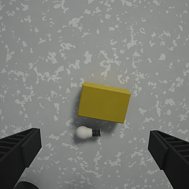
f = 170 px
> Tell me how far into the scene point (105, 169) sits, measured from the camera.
Around 24.4 centimetres.
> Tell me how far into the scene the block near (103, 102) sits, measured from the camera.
Around 19.4 centimetres.
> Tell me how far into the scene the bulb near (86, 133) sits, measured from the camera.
Around 21.4 centimetres.
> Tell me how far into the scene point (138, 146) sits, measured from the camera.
Around 23.5 centimetres.
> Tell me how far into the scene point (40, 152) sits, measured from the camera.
Around 24.0 centimetres.
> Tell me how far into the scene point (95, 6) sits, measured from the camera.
Around 19.5 centimetres.
